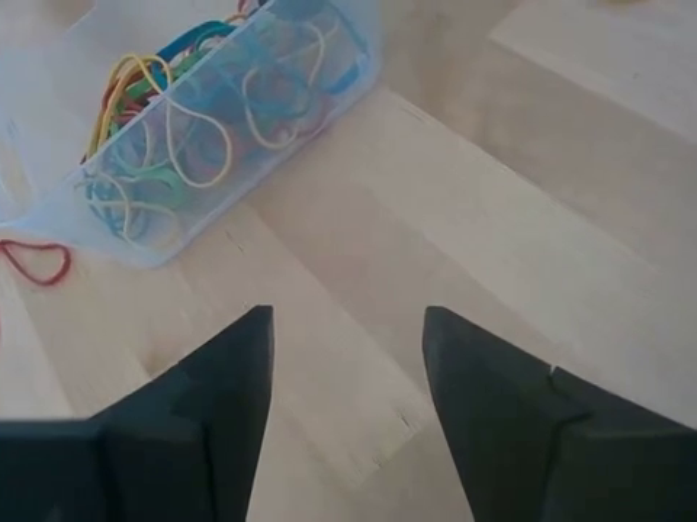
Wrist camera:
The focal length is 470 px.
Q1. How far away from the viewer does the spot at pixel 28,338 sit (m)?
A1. ~0.254 m

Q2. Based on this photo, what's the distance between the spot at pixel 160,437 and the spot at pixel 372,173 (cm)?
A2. ~19.2 cm

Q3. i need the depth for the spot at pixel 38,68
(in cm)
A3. ~35.3 cm

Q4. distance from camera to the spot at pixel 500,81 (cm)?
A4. ~22.7 cm

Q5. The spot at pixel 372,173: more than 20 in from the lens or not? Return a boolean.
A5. false

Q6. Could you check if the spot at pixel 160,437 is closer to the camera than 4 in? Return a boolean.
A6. true

